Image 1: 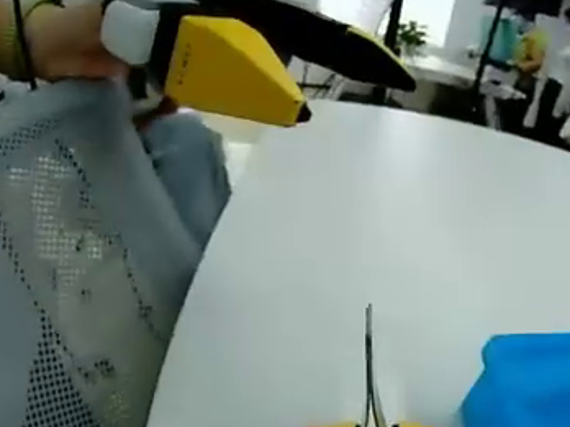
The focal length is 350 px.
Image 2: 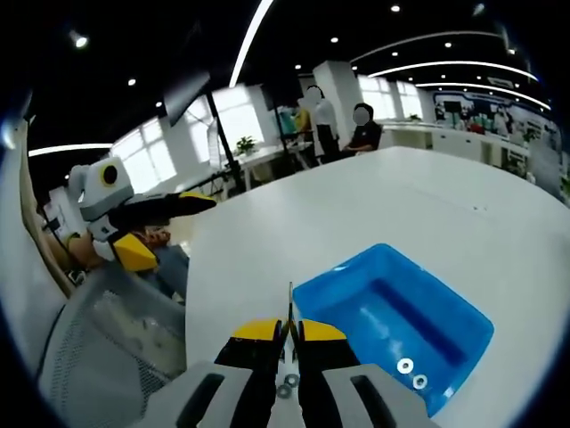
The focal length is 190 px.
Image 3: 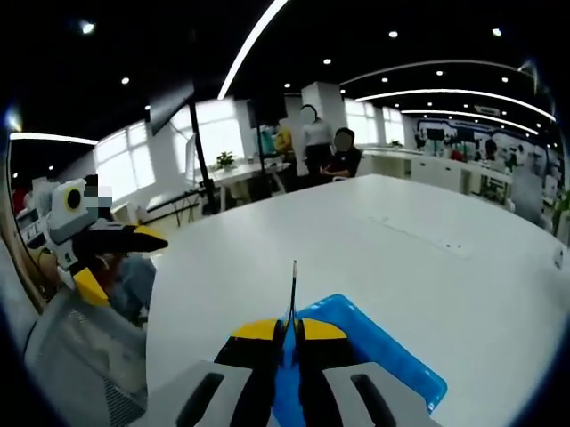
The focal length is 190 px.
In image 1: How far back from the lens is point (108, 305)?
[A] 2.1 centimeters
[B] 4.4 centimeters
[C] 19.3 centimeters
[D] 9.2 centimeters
C
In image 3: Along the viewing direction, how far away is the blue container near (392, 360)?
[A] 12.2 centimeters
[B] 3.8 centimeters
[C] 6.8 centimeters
A
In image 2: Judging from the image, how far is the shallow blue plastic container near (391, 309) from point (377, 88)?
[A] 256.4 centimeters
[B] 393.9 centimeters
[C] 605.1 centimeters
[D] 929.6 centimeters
C
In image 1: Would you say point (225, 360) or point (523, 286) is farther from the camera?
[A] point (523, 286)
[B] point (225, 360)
A
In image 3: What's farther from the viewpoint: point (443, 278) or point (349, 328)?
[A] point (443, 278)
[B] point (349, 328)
A
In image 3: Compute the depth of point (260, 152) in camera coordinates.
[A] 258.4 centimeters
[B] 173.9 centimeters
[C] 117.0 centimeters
B
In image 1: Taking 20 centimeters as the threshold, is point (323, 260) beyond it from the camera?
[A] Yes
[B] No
A
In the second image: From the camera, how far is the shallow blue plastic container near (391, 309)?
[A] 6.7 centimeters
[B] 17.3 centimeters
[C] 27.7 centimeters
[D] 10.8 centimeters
B
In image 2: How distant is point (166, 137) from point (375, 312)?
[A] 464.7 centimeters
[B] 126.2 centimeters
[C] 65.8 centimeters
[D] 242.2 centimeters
A
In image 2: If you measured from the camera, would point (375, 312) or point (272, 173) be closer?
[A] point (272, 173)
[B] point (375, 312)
B
